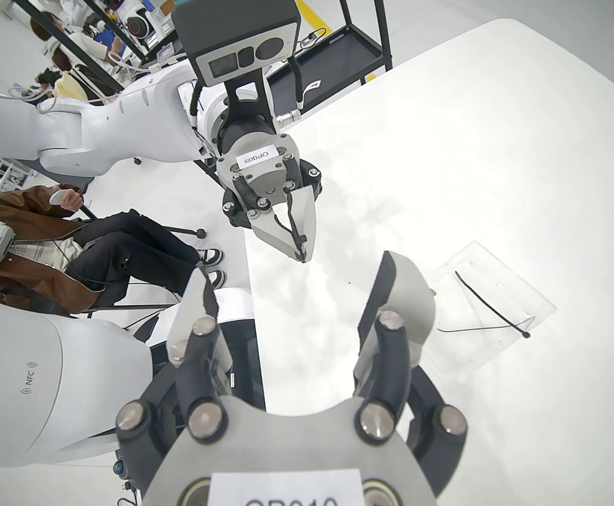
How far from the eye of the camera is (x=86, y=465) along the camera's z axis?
3.645 ft

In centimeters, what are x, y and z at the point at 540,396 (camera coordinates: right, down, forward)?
(22.5, 14.3, 19.1)

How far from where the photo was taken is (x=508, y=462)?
0.183m

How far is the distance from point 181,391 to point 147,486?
23 millimetres

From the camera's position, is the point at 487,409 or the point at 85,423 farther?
the point at 85,423

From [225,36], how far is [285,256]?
0.959 feet

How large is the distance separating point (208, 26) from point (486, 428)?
38.0 centimetres

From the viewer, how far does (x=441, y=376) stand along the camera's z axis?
0.765 ft

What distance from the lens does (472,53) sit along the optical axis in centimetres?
37.0

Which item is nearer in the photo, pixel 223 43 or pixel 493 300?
pixel 223 43

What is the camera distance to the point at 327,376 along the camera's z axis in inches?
11.06

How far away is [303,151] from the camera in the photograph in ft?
1.478

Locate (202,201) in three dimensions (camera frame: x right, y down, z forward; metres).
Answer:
(-0.630, -0.268, 1.479)

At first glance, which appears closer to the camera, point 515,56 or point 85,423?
point 85,423

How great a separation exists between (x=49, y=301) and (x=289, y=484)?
1.185 meters

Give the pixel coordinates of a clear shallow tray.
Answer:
(542, 300)

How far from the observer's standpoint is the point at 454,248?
0.275 m

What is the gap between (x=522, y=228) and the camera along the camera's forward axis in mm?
249
